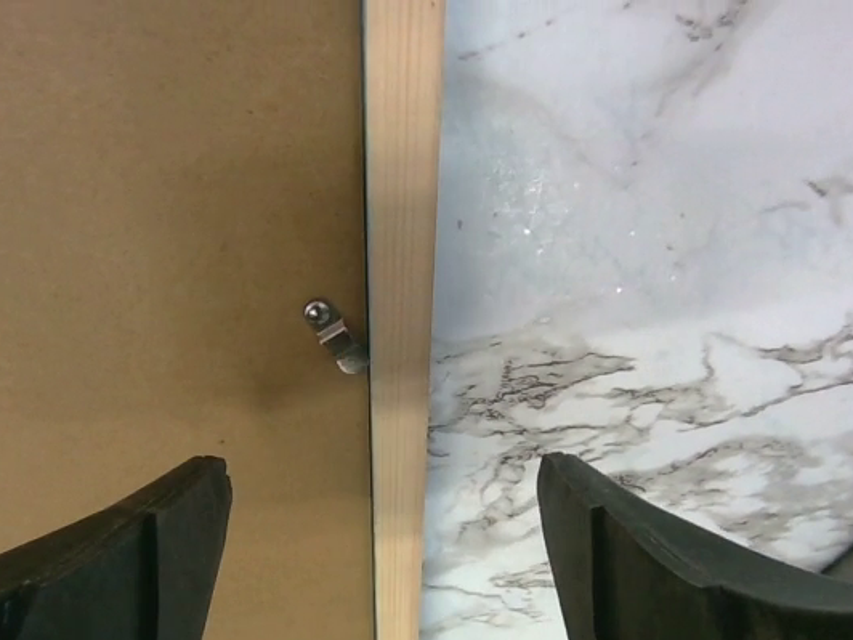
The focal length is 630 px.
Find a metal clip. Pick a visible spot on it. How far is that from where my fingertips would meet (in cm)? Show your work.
Where the fingertips would meet: pixel (384, 472), depth ≈ 14.9 cm
Metal clip: pixel (321, 313), depth ≈ 15.8 cm
Forward = object depth - fingertip depth = 15.8 - 14.9 = 0.9 cm
Right of the fingertips ≈ -1.6 cm
Down from the fingertips ≈ -3.8 cm
Total distance = √(forward² + right² + down²) = √(0.9² + (-1.6)² + (-3.8)²) = 4.2 cm
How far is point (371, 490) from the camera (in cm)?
19.3
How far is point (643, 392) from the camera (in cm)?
19.3
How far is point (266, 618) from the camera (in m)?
0.218
